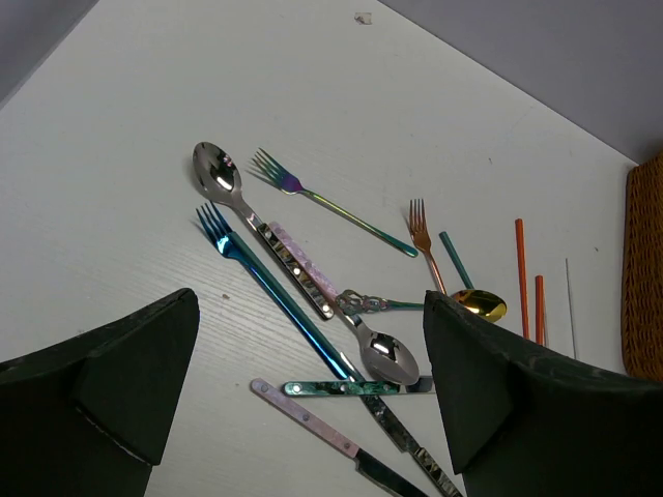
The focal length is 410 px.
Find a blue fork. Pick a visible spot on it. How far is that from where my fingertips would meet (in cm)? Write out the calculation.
Where the fingertips would meet: at (309, 298), depth ≈ 14.9 cm
Blue fork: at (224, 238), depth ≈ 38.9 cm
Forward = object depth - fingertip depth = 38.9 - 14.9 = 24.0 cm
Right of the fingertips ≈ -9.0 cm
Down from the fingertips ≈ -3.0 cm
Straight-line distance = √(forward² + right² + down²) = √(24.0² + (-9.0)² + (-3.0)²) = 25.8 cm
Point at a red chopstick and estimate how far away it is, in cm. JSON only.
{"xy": [519, 222], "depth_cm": 53.8}
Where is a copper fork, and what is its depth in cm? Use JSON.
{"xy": [418, 212], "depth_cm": 48.3}
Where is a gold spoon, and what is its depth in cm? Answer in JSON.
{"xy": [482, 302], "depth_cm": 44.5}
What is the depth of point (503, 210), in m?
0.538
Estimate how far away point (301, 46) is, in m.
0.506
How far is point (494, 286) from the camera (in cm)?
49.2
